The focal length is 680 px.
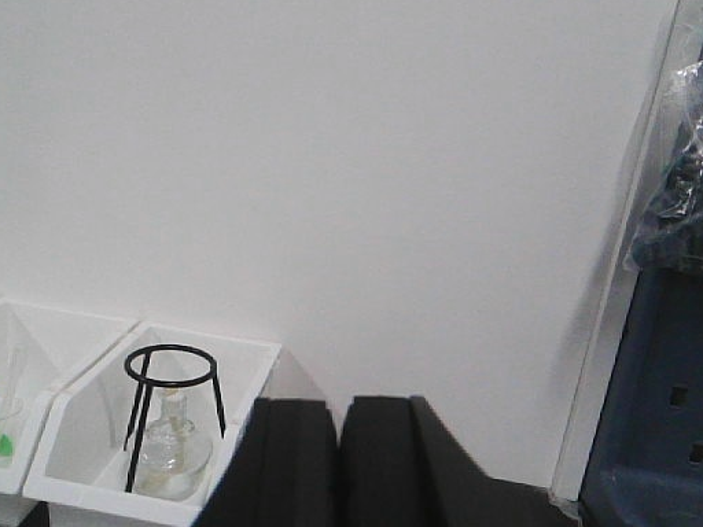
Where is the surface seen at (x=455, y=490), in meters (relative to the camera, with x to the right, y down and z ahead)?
(0.013, 0.029, 0.087)

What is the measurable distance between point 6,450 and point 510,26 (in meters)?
0.618

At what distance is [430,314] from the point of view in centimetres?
70.9

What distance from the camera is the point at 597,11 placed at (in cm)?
62.4

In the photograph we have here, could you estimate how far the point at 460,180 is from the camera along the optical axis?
0.671 meters

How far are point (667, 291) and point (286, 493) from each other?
0.639 metres

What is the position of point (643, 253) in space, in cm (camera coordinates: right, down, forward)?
(24.7, -0.8, 58.3)

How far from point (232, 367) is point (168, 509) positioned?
0.216 metres

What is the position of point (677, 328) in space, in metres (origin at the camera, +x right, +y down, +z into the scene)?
(0.310, 0.062, 0.657)

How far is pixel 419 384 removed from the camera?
0.731m

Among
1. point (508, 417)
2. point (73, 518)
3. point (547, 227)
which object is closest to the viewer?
point (73, 518)

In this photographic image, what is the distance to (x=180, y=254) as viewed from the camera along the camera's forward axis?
714 millimetres

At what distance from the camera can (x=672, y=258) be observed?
0.572m

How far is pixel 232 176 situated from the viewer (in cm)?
68.7

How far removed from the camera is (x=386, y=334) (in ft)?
2.357

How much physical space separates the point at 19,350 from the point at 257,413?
724mm

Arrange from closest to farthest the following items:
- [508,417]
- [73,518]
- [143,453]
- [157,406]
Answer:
1. [73,518]
2. [143,453]
3. [157,406]
4. [508,417]

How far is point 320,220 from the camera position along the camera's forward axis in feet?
2.271

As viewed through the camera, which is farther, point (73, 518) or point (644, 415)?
point (644, 415)

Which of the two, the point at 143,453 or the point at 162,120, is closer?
the point at 143,453

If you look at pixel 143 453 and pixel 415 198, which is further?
pixel 415 198

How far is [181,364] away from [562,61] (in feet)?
1.519

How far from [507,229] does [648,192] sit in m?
0.132
